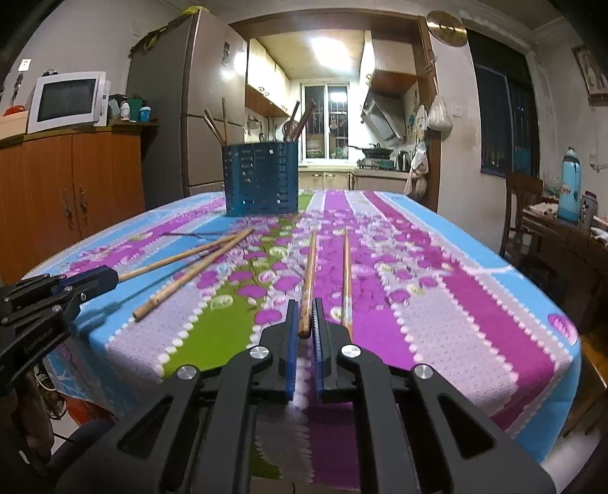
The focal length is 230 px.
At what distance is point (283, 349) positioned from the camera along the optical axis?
0.267 ft

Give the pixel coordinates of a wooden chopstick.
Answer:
(309, 281)

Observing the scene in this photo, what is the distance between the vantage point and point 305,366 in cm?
11.3

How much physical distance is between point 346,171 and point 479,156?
2.007 m

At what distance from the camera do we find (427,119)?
120.7 cm

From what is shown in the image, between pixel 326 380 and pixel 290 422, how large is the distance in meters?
0.037

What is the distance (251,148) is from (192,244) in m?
0.203

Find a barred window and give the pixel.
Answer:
(326,118)

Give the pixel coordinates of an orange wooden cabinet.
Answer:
(72, 182)

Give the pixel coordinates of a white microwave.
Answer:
(67, 101)

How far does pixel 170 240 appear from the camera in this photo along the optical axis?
1.022 feet

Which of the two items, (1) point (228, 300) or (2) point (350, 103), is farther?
(2) point (350, 103)

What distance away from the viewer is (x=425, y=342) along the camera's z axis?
0.123 meters

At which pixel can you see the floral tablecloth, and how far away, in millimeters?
[437,304], 159 millimeters

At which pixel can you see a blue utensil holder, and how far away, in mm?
(261, 179), 401 mm

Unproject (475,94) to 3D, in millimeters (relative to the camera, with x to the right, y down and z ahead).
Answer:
(1229, -1134, 1051)

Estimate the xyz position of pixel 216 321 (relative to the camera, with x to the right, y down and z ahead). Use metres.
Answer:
(-0.061, 0.048, 0.147)

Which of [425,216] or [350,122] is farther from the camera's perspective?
[350,122]

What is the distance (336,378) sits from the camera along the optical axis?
7.0 centimetres

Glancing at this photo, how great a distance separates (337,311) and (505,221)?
1951 mm

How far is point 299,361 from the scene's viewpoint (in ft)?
0.379

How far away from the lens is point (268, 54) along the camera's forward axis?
2008mm

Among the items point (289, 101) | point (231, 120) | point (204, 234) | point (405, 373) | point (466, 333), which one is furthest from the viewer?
point (289, 101)
